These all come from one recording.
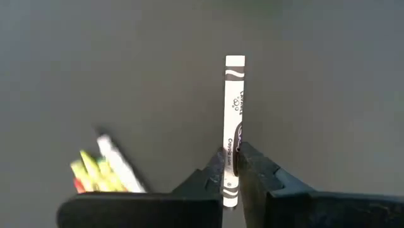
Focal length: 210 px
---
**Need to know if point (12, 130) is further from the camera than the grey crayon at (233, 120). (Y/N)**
Y

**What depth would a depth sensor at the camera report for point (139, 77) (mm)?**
150

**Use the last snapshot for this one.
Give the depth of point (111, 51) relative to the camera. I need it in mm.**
149

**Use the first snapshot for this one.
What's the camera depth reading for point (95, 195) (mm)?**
37

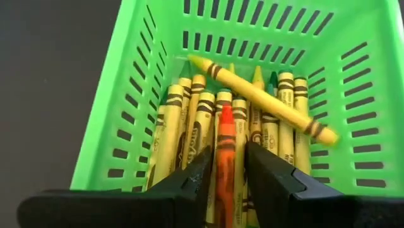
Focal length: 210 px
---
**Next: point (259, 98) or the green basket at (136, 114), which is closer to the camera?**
green basket at (136, 114)

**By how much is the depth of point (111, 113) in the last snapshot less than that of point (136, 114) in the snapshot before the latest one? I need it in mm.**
88

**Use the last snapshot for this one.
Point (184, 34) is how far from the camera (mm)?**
122

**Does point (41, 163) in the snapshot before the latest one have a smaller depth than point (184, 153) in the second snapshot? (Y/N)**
N

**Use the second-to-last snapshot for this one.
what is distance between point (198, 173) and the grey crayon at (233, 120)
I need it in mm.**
32

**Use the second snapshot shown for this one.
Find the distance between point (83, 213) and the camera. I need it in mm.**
36

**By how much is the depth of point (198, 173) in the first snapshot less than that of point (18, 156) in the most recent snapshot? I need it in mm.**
33

